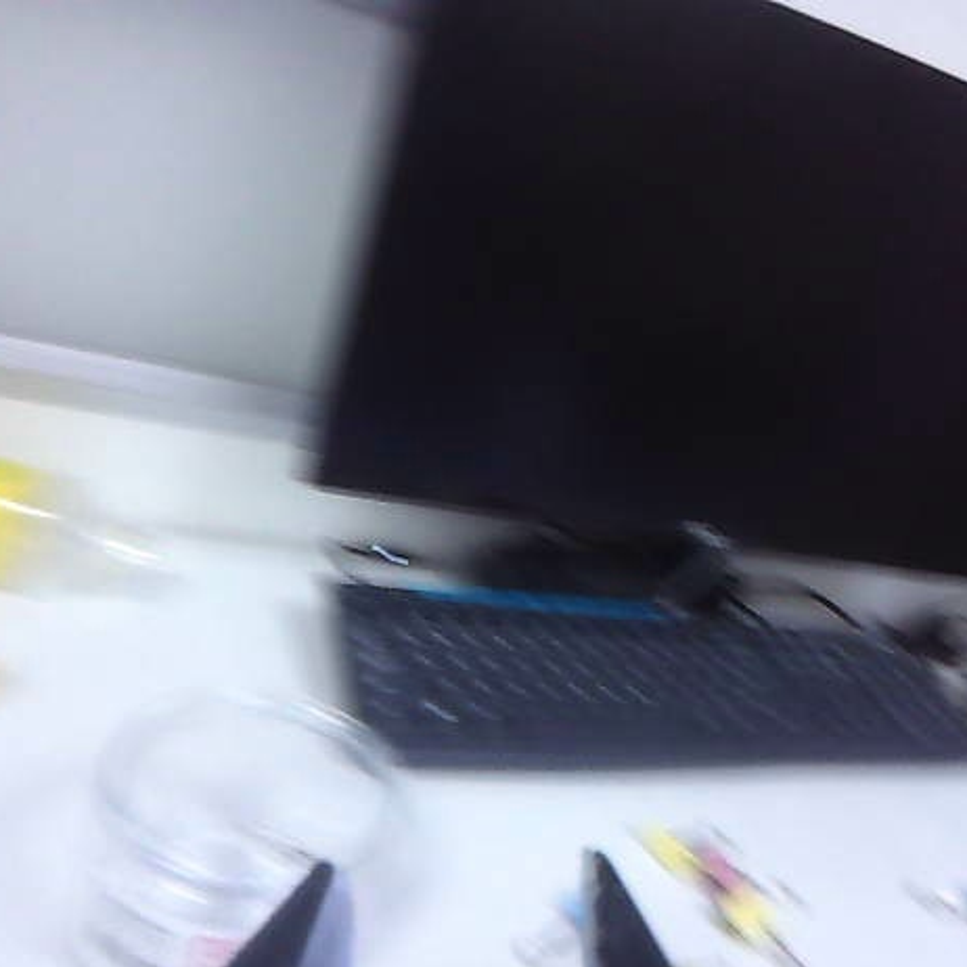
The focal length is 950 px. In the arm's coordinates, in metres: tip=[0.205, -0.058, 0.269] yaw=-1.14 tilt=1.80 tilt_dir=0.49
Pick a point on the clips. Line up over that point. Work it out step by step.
Clips: pixel (731, 890)
Spot straight below the gripper: below the image
Gap right in the image ≈ 0.148 m
Gap up in the image ≈ 0.298 m
Image right, in the arm's axes = (cos(yaw), sin(yaw)) = (cos(-1.14), sin(-1.14)) = (0.418, -0.909)
Image up, in the arm's axes = (-sin(yaw), cos(yaw)) = (0.909, 0.418)
Move = gap right * image right + gap up * image up = 0.148 * (0.418, -0.909) + 0.298 * (0.909, 0.418) = (0.333, -0.010) m
New position = tip + move = (0.205, -0.058) + (0.333, -0.010) = (0.538, -0.068) m
Distance to move = sqrt(0.333^2 + (-0.010)^2) = 0.333 m
Lined up to begin with (within 0.02 m)? 0.333 >= 0.02, so no
